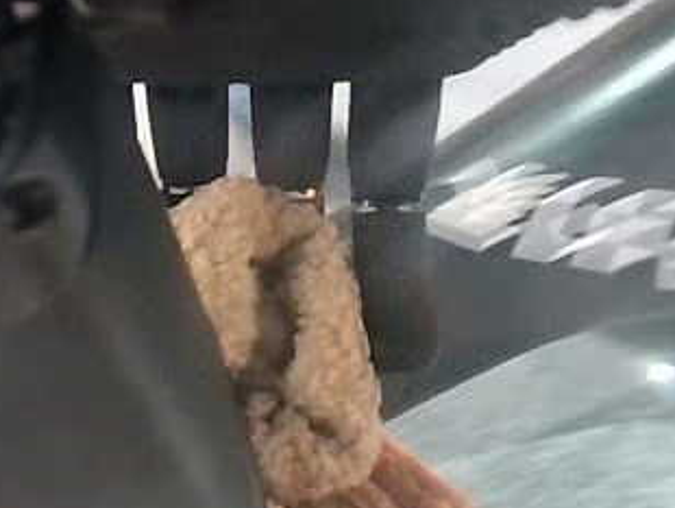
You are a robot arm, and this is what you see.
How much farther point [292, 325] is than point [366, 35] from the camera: 3.1 centimetres.
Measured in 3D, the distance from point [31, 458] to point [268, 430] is 4.1 centimetres.
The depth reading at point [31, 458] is 5.5 centimetres.
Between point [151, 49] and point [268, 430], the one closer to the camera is point [151, 49].
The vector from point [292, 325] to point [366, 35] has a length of 4.5 centimetres.
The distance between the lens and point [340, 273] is 9.9 centimetres.
